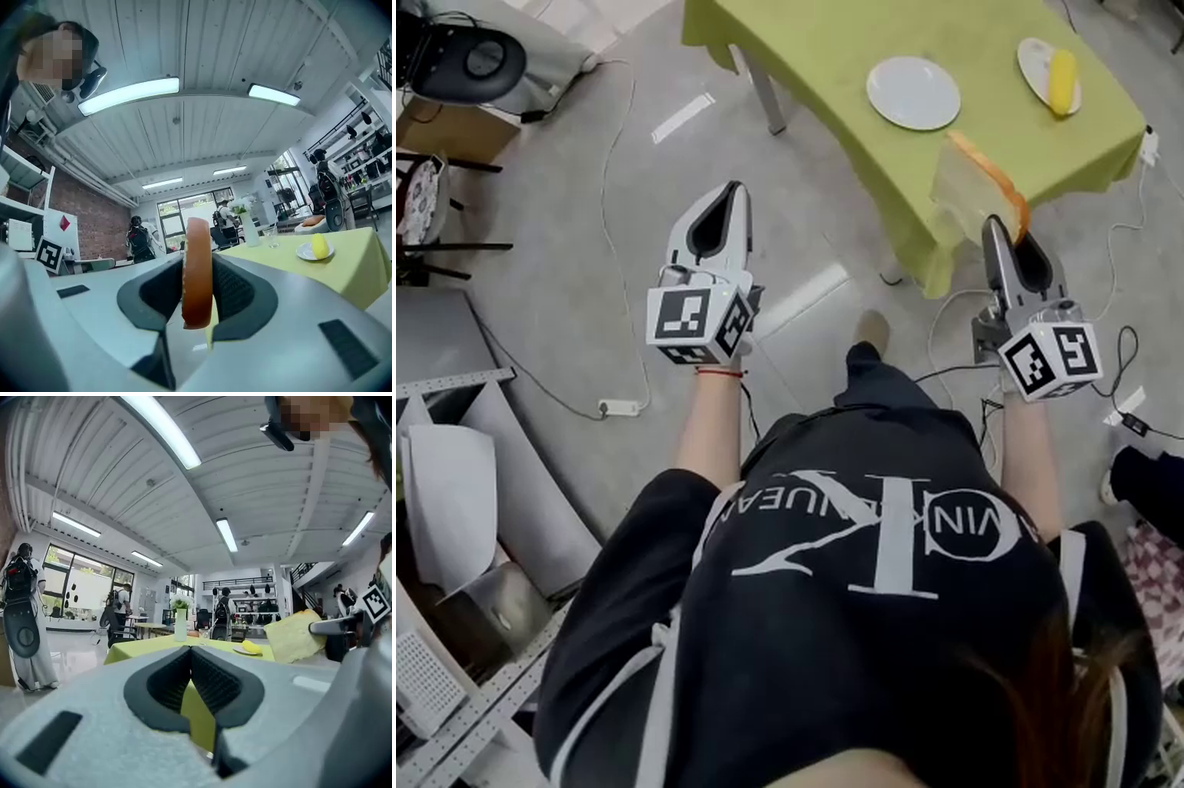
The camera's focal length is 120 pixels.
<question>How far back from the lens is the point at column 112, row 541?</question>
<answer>approx. 290 cm</answer>
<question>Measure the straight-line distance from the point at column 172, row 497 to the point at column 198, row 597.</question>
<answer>approx. 497 cm</answer>
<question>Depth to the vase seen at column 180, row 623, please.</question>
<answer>approx. 80 cm</answer>
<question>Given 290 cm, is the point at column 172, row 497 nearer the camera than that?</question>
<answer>yes</answer>
